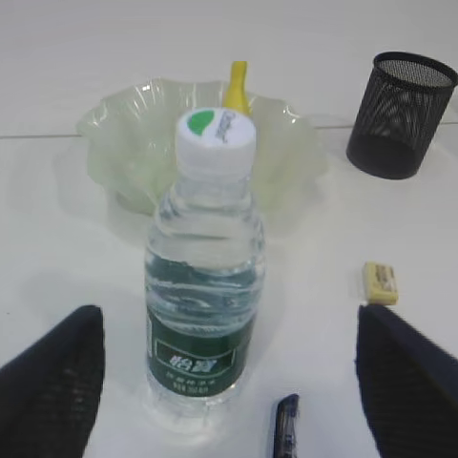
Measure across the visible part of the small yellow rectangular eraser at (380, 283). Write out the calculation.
Physical size ≈ 2.4 cm
Edges: (363, 285), (395, 282)
Apparent size = √((395 − 363)² + (285 − 282)²) = 32 px
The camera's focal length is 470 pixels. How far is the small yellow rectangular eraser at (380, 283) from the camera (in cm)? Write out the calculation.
Depth = focal length × physical size / apparent size = 470 × 2.4 / 32 = 35.2 cm
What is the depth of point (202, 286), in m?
0.207
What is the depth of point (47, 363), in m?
0.089
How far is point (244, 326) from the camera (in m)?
0.232
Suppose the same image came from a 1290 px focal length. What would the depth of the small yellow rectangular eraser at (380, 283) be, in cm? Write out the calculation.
Depth = focal length × physical size / apparent size = 1290 × 2.4 / 32 = 96.8 cm
